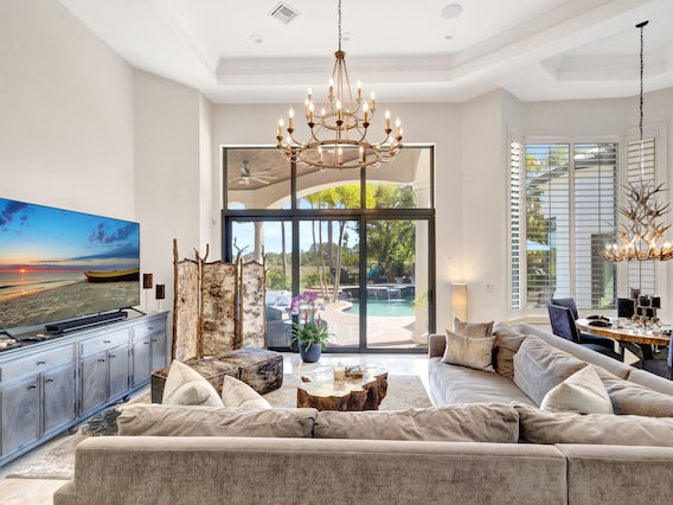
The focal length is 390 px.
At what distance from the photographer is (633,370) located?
2385 millimetres

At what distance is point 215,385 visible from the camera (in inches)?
138

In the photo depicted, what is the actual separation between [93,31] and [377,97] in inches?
137

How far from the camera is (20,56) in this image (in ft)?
11.4

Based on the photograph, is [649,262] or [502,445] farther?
[649,262]

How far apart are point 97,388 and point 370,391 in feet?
8.10

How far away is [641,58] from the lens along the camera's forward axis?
4644 millimetres

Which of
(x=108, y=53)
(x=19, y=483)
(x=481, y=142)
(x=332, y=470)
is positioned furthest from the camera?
(x=481, y=142)

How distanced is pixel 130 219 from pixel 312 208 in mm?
2437

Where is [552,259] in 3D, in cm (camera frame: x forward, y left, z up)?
(557, -315, -10)

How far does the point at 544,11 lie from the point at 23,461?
6.19m

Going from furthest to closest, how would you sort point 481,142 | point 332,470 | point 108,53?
1. point 481,142
2. point 108,53
3. point 332,470

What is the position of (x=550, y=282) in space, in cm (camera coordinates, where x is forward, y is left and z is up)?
(554, -310, -44)

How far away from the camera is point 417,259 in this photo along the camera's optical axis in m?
5.93

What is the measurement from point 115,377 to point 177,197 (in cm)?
243

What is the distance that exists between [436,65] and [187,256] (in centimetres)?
415

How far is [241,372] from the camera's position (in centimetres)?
386

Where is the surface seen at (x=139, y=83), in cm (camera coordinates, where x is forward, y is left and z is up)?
(519, 256, 220)

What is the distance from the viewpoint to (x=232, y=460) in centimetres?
147

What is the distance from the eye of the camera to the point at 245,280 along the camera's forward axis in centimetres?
549

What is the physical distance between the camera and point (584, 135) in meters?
5.54

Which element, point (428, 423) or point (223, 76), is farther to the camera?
point (223, 76)

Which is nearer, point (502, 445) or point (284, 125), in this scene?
point (502, 445)
